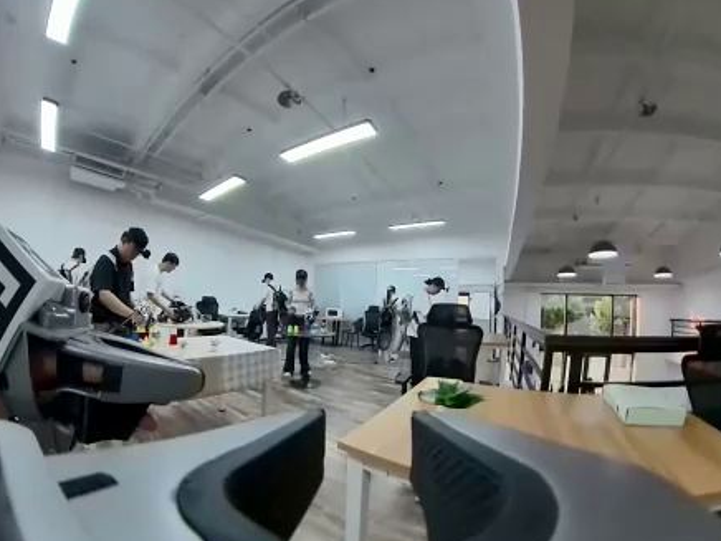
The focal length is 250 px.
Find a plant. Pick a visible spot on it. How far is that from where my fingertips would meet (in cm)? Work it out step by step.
Where the fingertips would meet: at (354, 408), depth ≈ 10.7 cm
Plant: at (453, 396), depth ≈ 63.0 cm
Forward = object depth − fingertip depth = 63.0 − 10.7 = 52.3 cm
Right of the fingertips ≈ 23.7 cm
Down from the fingertips ≈ 23.3 cm
Straight-line distance = √(forward² + right² + down²) = √(52.3² + 23.7² + 23.3²) = 62.0 cm
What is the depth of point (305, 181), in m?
4.780
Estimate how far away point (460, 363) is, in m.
1.807
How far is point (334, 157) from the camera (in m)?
3.959
